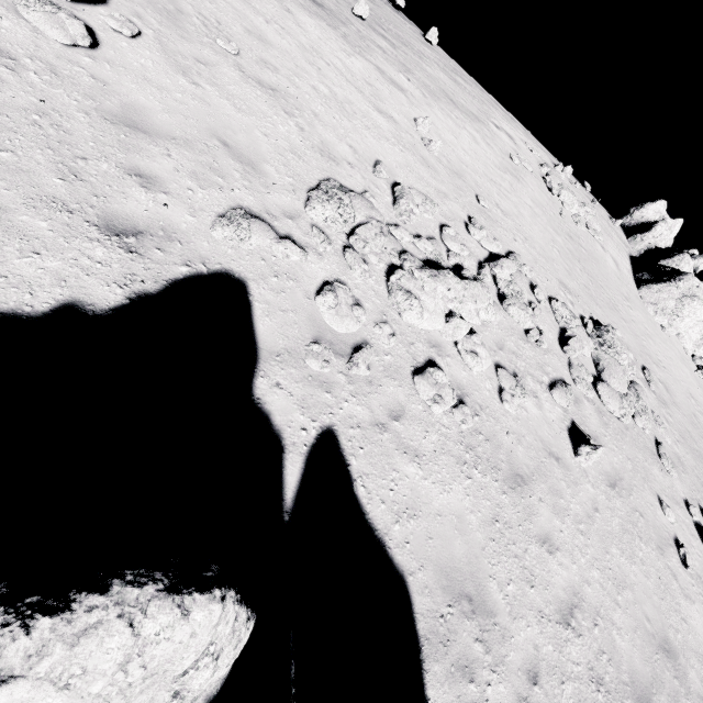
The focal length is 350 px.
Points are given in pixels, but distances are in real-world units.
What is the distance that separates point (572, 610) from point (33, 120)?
11.2m

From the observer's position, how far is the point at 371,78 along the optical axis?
12242 mm

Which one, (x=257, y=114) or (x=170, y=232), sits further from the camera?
(x=257, y=114)

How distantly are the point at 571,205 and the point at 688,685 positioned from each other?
18.8 meters

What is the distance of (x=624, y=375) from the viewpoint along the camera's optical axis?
11.8 meters

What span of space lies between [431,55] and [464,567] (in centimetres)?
2210

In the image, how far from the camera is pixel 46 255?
399 centimetres

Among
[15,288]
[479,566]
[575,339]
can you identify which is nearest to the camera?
[15,288]

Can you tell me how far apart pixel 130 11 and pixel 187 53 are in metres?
1.13

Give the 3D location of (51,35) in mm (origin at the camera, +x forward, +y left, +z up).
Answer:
(5418, 4631, 4868)

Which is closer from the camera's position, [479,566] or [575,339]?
[479,566]

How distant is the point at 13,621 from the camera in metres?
1.35

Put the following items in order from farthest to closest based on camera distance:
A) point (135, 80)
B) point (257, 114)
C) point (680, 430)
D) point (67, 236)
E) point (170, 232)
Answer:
point (680, 430), point (257, 114), point (135, 80), point (170, 232), point (67, 236)

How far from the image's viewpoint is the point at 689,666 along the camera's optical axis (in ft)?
24.7

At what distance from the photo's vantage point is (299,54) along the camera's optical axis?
10.2 metres

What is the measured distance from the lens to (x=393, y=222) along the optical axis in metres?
8.70

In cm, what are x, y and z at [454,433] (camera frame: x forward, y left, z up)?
(648, -189, -151)

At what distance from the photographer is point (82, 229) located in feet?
14.3

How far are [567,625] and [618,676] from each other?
147cm

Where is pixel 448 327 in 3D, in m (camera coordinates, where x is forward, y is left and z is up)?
(7.55, -2.09, 0.51)

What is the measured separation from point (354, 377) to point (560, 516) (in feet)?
17.6

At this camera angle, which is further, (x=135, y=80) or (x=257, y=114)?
(x=257, y=114)

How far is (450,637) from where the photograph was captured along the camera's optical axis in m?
4.65
